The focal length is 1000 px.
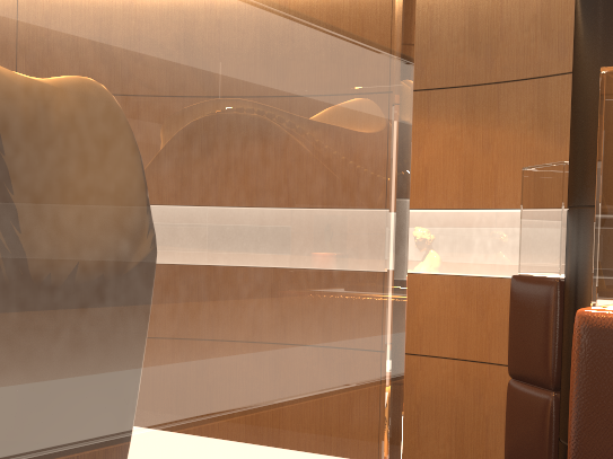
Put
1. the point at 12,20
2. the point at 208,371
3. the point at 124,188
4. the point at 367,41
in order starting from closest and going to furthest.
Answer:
the point at 12,20 → the point at 124,188 → the point at 208,371 → the point at 367,41

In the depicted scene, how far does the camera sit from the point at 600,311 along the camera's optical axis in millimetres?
2034

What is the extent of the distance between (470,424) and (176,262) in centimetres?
589

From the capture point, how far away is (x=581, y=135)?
3465 millimetres

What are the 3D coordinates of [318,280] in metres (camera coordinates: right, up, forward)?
(0.00, -0.02, 0.37)

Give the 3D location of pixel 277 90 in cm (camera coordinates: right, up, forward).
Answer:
(-1, 5, 34)

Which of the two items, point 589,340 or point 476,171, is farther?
point 476,171

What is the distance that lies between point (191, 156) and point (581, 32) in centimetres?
341

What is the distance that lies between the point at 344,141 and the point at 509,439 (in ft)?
14.4

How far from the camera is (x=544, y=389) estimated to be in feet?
14.2

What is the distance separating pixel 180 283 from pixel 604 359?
6.05ft

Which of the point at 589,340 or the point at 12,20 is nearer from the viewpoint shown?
the point at 12,20

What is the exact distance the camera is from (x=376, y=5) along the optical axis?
404mm

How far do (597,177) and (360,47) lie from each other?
1778 mm

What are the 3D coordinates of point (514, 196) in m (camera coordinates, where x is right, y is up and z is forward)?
(1.21, 0.19, 5.81)

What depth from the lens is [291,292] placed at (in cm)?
35

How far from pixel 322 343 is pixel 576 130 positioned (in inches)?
130

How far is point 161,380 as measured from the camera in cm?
30

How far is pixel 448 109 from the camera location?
6172 mm

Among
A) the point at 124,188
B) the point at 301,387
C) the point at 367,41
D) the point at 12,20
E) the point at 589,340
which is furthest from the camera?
the point at 589,340

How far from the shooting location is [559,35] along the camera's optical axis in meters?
5.59

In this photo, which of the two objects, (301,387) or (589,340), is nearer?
(301,387)

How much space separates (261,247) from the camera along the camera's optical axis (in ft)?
1.11
